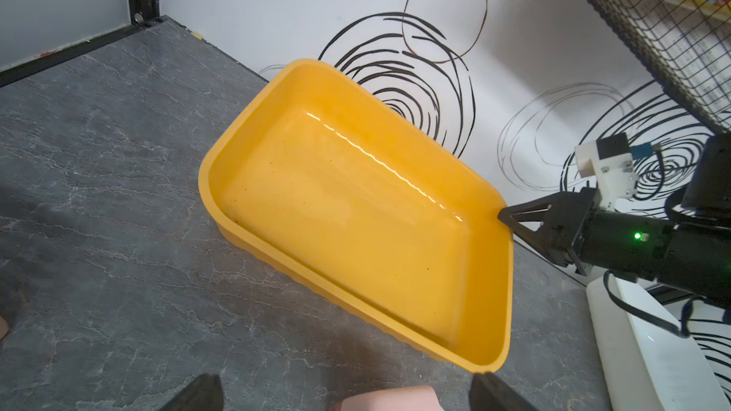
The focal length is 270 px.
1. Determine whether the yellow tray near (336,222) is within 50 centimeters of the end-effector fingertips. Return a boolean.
true
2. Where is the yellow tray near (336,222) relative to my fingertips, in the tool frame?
left 0.9 centimeters, then down 4.9 centimeters, then forward 23.1 centimeters
